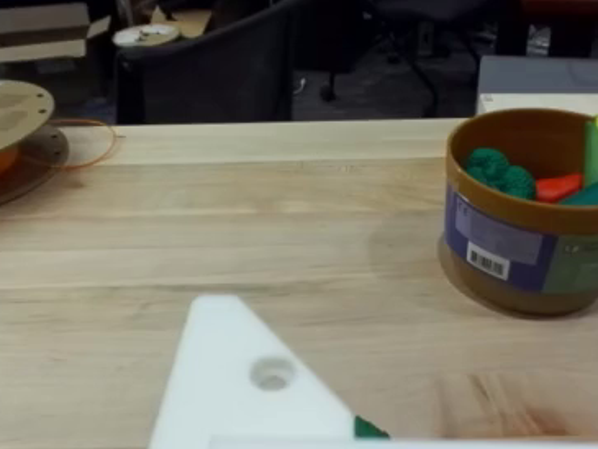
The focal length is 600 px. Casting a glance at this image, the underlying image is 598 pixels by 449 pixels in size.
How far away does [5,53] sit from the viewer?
2.80 metres

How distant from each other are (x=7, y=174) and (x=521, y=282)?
1.600ft

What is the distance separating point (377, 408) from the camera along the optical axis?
349 mm

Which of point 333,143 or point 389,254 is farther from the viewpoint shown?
point 333,143

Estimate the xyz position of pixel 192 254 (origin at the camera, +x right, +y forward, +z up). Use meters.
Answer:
(-0.084, 0.484, -0.024)

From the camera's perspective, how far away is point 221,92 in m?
1.08

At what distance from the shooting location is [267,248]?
483 millimetres

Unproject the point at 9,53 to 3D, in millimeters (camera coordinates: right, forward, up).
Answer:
(-1289, 2801, 765)

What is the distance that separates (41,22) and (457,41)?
202.3cm

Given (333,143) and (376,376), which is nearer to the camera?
(376,376)

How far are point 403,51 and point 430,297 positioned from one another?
259.7cm

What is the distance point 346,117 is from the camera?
254.2 centimetres

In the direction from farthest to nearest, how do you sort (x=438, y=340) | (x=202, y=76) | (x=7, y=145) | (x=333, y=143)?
(x=202, y=76)
(x=333, y=143)
(x=7, y=145)
(x=438, y=340)

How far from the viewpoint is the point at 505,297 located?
39.5 cm

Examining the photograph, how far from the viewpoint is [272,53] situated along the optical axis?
1.14 m

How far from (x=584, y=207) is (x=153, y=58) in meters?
0.76

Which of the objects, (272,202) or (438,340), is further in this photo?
(272,202)

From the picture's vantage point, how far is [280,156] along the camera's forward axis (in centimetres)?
60.8

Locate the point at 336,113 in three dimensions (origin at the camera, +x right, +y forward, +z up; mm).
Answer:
(165, 2562, 475)

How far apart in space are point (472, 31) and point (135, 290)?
112.96 inches

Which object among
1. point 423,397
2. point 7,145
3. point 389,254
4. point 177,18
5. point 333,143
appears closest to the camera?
point 423,397

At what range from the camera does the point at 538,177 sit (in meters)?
0.46

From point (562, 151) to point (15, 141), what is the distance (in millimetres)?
459
